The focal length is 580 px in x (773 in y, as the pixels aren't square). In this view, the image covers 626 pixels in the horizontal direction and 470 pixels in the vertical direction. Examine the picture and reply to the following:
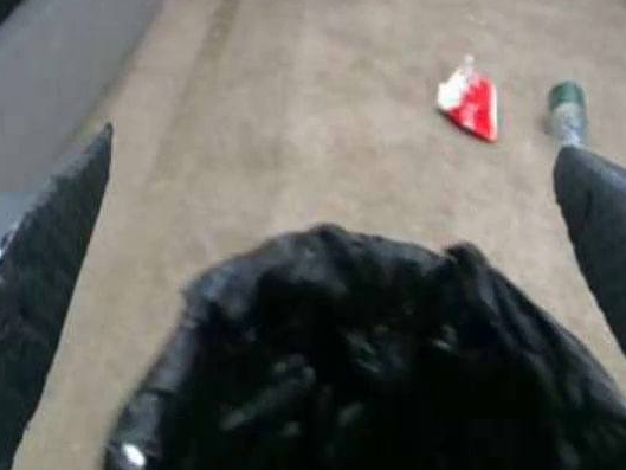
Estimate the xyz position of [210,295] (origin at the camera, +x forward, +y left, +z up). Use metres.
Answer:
(0.323, 0.057, -0.025)

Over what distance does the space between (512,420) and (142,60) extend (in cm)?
86.2

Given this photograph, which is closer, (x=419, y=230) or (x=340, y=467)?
(x=340, y=467)

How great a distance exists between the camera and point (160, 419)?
0.28 meters

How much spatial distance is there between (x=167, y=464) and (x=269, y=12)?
1.04m

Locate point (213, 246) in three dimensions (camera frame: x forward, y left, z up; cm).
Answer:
(76.5, 13.1, -1.1)

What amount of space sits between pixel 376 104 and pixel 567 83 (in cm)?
34.0

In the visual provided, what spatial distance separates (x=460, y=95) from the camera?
40.80 inches

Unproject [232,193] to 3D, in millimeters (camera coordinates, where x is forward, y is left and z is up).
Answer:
(839, 117, 46)

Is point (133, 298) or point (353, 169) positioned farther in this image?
point (353, 169)

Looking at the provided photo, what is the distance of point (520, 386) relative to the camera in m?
0.36

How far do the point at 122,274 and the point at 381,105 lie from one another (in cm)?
52.9

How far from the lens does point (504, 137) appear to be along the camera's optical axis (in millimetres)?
1018

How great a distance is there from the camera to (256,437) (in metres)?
0.40

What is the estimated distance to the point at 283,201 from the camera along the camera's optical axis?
84.1 centimetres

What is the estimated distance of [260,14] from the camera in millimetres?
1212

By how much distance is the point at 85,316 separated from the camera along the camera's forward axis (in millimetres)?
669

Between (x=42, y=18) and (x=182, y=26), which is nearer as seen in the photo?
(x=42, y=18)

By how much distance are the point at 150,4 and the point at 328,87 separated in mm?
388

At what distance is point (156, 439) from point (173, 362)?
32 mm

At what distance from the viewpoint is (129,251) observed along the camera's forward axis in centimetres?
74.1

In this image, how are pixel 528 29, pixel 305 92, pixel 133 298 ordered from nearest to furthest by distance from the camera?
pixel 133 298 → pixel 305 92 → pixel 528 29

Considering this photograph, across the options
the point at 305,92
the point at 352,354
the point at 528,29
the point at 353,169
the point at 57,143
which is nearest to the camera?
the point at 352,354
